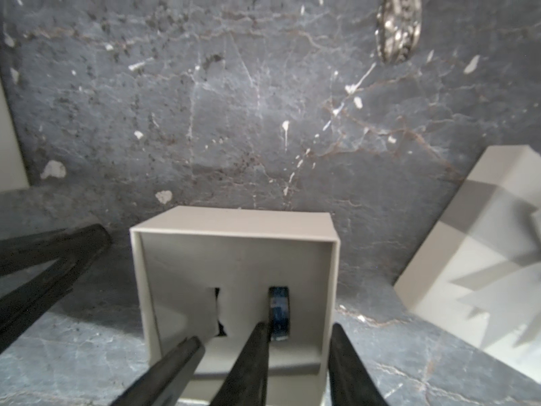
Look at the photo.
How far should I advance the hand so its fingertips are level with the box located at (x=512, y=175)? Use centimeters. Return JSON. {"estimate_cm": 1.8}
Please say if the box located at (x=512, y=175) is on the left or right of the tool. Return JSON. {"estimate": "right"}
